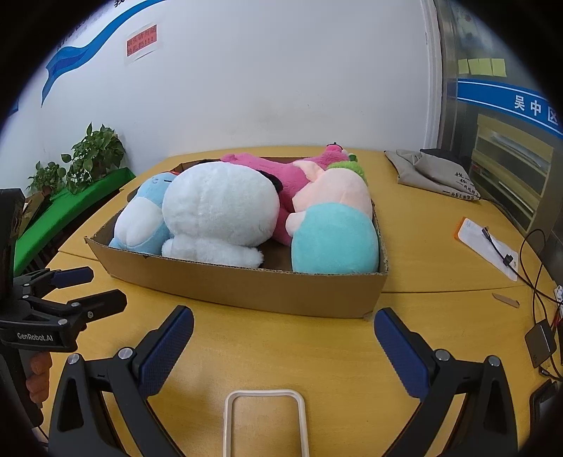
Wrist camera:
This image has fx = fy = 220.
Between pixel (291, 94) and pixel (307, 338), the one that comes first in depth is pixel (307, 338).
Relative to the camera, pixel (247, 367) sits at a depth of 19.9cm.
Relative to the camera, pixel (345, 400) sits at a depth of 16.3cm.
The distance of pixel (247, 367) from pixel (300, 297) is about 9.5cm.
The camera is separated from pixel (300, 297) by 22.1cm.
For pixel (405, 178) versus pixel (265, 391), the deeper object is pixel (405, 178).
